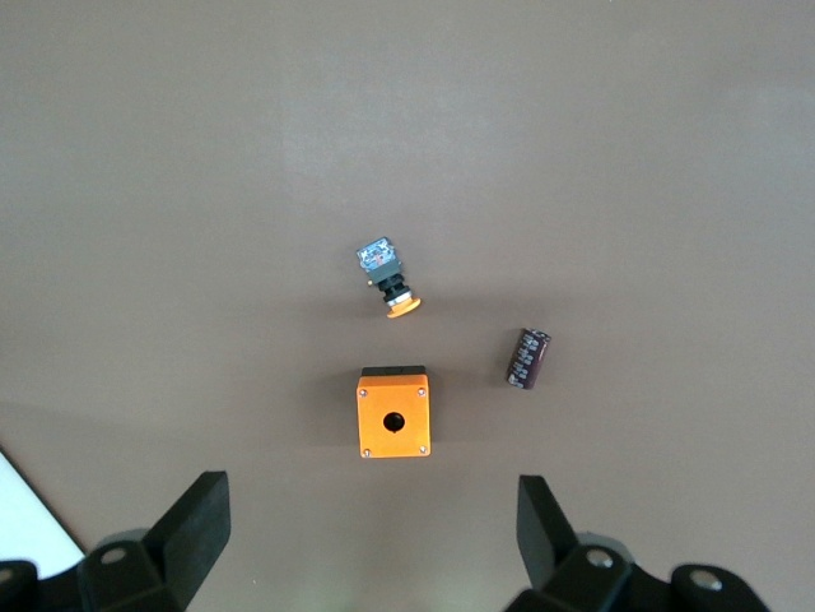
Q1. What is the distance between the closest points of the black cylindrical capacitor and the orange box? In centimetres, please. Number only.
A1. 9

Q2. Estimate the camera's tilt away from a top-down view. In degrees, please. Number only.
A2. 12

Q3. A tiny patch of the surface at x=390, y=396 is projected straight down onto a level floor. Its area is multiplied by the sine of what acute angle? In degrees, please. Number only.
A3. 83

